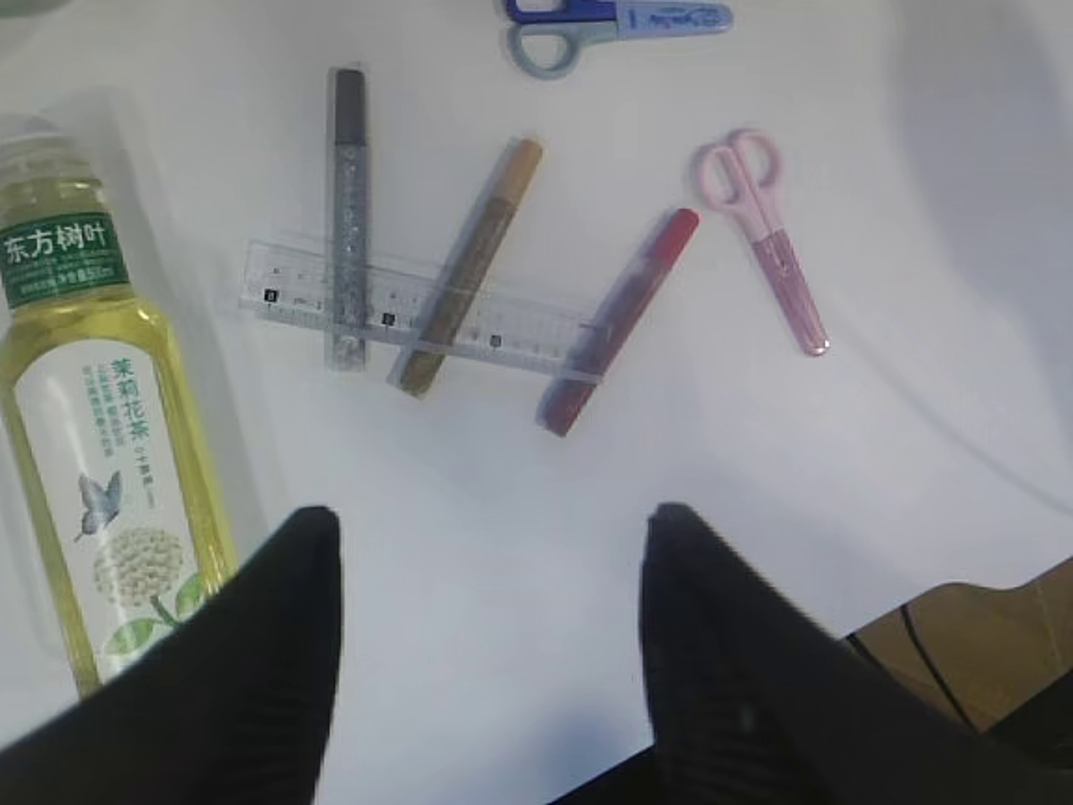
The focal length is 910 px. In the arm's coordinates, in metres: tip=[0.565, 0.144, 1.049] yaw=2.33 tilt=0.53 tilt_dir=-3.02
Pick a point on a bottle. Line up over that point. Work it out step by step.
Bottle: pixel (114, 464)
Where the gripper would land: (262, 433)
Error right in the image: about -0.055 m
Error up in the image: about -0.006 m
Image right, in the arm's axes = (cos(yaw), sin(yaw)) = (cos(2.33), sin(2.33)) = (-0.688, 0.725)
Image up, in the arm's axes = (-sin(yaw), cos(yaw)) = (-0.725, -0.688)
Move = error right * image right + error up * image up = -0.055 * (-0.688, 0.725) + (-0.006) * (-0.725, -0.688) = (0.042, -0.036) m
Target = tip + move = (0.565, 0.144) + (0.042, -0.036) = (0.607, 0.108) m
Length of the move = sqrt(0.042^2 + (-0.036)^2) = 0.055 m
Lined up already (within 0.02 m)? 0.055 >= 0.02, so no
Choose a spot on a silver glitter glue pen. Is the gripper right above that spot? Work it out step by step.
Silver glitter glue pen: pixel (351, 200)
Where the gripper would land: (262, 433)
Error right in the image: about 0.033 m
Error up in the image: about 0.101 m
Image right, in the arm's axes = (cos(yaw), sin(yaw)) = (cos(2.33), sin(2.33)) = (-0.688, 0.725)
Image up, in the arm's axes = (-sin(yaw), cos(yaw)) = (-0.725, -0.688)
Move = error right * image right + error up * image up = 0.033 * (-0.688, 0.725) + 0.101 * (-0.725, -0.688) = (-0.096, -0.046) m
Target = tip + move = (0.565, 0.144) + (-0.096, -0.046) = (0.469, 0.098) m
Length of the move = sqrt((-0.096)^2 + (-0.046)^2) = 0.106 m
Lined up (within 0.02 m)? 0.106 >= 0.02, so no
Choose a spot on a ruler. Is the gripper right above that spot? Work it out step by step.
Ruler: pixel (507, 330)
Where the gripper would land: (262, 433)
Error right in the image: about 0.108 m
Error up in the image: about 0.047 m
Image right, in the arm's axes = (cos(yaw), sin(yaw)) = (cos(2.33), sin(2.33)) = (-0.688, 0.725)
Image up, in the arm's axes = (-sin(yaw), cos(yaw)) = (-0.725, -0.688)
Move = error right * image right + error up * image up = 0.108 * (-0.688, 0.725) + 0.047 * (-0.725, -0.688) = (-0.108, 0.046) m
Target = tip + move = (0.565, 0.144) + (-0.108, 0.046) = (0.457, 0.190) m
Length of the move = sqrt((-0.108)^2 + 0.046^2) = 0.117 m
Lined up (within 0.02 m)? 0.117 >= 0.02, so no
